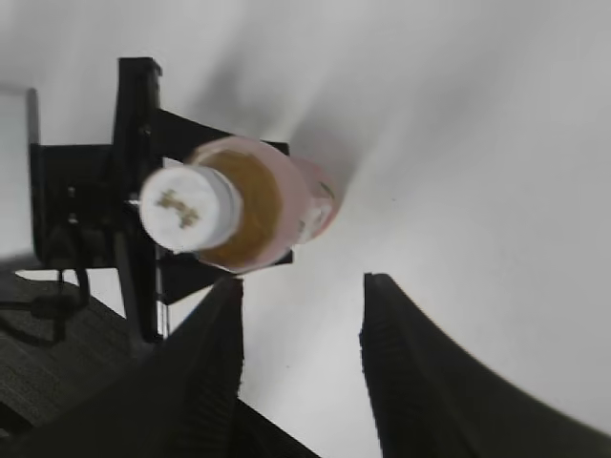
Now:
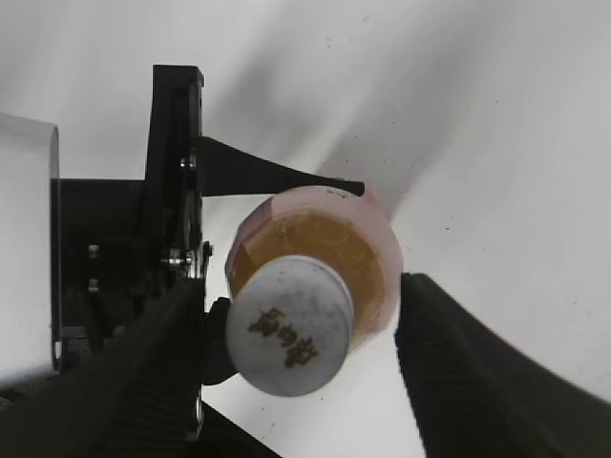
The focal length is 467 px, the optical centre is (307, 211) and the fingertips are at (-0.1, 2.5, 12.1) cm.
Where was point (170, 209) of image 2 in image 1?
[131, 166]
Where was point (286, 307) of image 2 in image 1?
[177, 187]
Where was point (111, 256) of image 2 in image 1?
[84, 194]
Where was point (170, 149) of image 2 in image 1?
[132, 120]
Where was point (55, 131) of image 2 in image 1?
[33, 91]
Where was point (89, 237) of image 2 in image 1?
[68, 182]
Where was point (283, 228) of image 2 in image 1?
[204, 158]
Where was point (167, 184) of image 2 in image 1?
[128, 146]
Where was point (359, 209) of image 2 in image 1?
[262, 148]
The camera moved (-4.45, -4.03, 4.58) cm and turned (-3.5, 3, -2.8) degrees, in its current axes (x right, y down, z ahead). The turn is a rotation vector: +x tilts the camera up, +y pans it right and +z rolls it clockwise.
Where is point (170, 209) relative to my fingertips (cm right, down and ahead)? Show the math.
In image 1: (131, 166)
Lens distortion: small
Corrected for the turn = (131, 166) rotated by (3.5, -3, 2.8) degrees = (104, 126)
Parallax in y = 126 - 209 = -83 px
Pixels from centre = 126 - 211 = -85 px
Depth = (focal length * move down - pixels from centre * move ahead) / parallax = (467 * (-4.03) - (-85) * 4.58) / (-83) = (-1882.01 - (-389.3)) / (-83) = -1492.71 / (-83) = 18.0 cm
Right of the camera = (x - centre x) * depth / focal length = (170 - 307) * 18.0 / 467 = -5.3 cm
Down from the camera = (y - centre y) * depth / focal length = (209 - 211) * 18.0 / 467 = -0.1 cm
Offset = (right, down, depth) - fingertips = (-5.3, -0.1, 18.0) - (-0.1, 2.5, 12.1) = (-5.2, -2.6, 5.9) cm
Is that point where the fingertips would close? no
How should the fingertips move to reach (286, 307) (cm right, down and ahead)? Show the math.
In image 1: (177, 187)
Lens distortion: small
Corrected for the turn = (177, 187) rotated by (3.5, -3, 2.8) degrees = (152, 151)
Parallax in y = 151 - 307 = -156 px
Pixels from centre = 151 - 211 = -60 px
Depth = (focal length * move down - pixels from centre * move ahead) / parallax = (467 * (-4.03) - (-60) * 4.58) / (-156) = (-1882.01 - (-274.8)) / (-156) = -1607.21 / (-156) = 10.3 cm
Right of the camera = (x - centre x) * depth / focal length = (286 - 307) * 10.3 / 467 = -0.5 cm
Down from the camera = (y - centre y) * depth / focal length = (307 - 211) * 10.3 / 467 = 2.1 cm
Offset = (right, down, depth) - fingertips = (-0.5, 2.1, 10.3) - (-0.1, 2.5, 12.1) = (-0.4, -0.4, -1.8) cm
Is that point where the fingertips would close? maybe
